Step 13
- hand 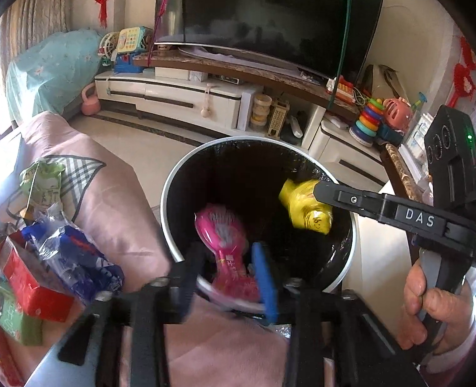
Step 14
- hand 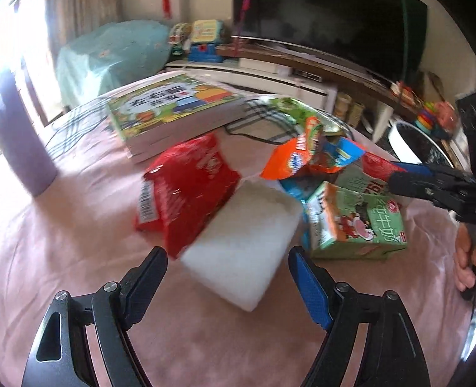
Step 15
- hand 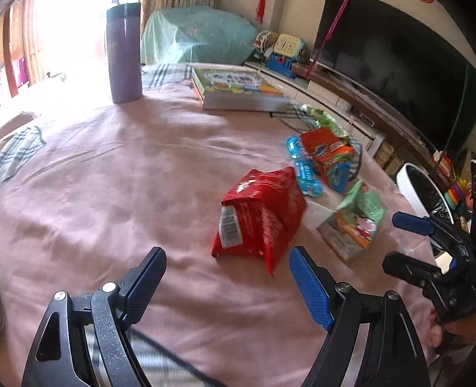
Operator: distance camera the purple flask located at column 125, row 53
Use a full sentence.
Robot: Along the camera's viewing axis, the purple flask located at column 125, row 53 is 217 mm out.
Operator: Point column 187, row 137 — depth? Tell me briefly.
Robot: The depth of point column 187, row 137 is 230 mm.
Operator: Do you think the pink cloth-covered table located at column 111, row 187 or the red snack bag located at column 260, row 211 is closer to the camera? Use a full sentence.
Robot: Between the pink cloth-covered table located at column 111, row 187 and the red snack bag located at column 260, row 211, the one closer to the camera is the red snack bag.
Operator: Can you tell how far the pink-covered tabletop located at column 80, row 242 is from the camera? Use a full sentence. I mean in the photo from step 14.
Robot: The z-distance from the camera to the pink-covered tabletop located at column 80, row 242 is 120 mm.
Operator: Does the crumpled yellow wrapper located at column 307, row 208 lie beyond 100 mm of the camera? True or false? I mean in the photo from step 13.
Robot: True.
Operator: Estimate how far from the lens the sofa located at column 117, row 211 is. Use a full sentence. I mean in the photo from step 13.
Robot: Looking through the camera, the sofa located at column 117, row 211 is about 165 mm away.
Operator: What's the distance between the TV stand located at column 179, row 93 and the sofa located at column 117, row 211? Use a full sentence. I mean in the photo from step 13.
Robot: The estimated distance from the sofa located at column 117, row 211 to the TV stand located at column 179, row 93 is 955 mm.
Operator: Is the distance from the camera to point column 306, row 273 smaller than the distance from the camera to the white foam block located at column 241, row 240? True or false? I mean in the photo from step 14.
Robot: True.
